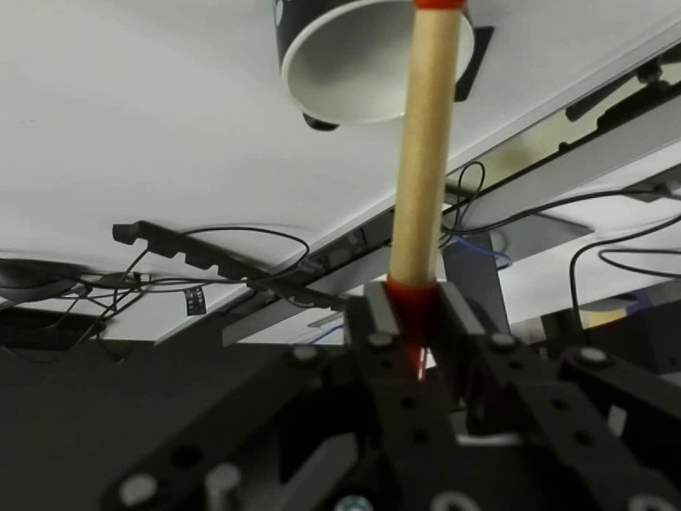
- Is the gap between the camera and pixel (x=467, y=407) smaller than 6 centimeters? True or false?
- False.
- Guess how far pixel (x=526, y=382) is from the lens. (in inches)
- 4 inches.
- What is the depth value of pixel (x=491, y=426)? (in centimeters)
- 12 centimeters.
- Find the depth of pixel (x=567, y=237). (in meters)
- 0.74 meters.
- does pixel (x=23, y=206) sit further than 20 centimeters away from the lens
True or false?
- True.
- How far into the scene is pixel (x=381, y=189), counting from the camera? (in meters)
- 0.54 meters.
